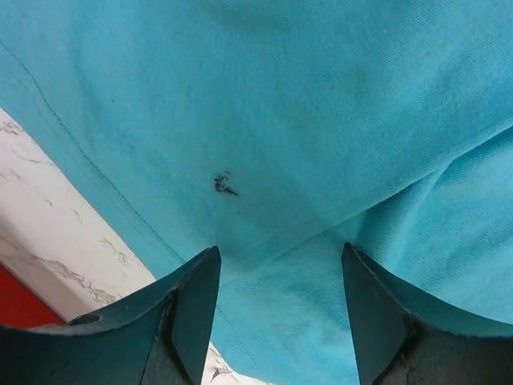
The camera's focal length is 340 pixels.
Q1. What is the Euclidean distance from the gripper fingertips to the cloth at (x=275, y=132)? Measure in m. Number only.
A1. 0.052

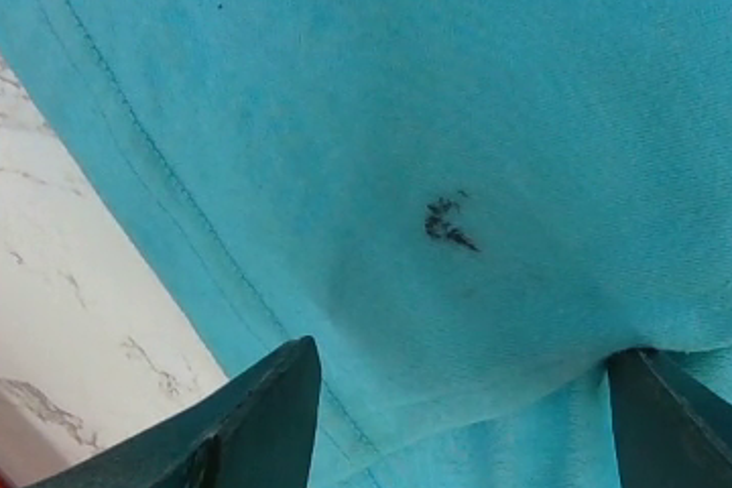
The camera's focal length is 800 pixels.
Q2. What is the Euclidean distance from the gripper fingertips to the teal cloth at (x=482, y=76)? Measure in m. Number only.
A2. 0.052

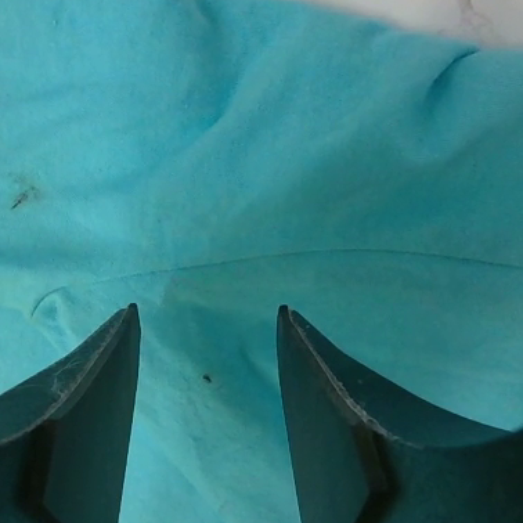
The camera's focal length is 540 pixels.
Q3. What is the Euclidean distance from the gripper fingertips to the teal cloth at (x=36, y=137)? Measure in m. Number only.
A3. 0.083

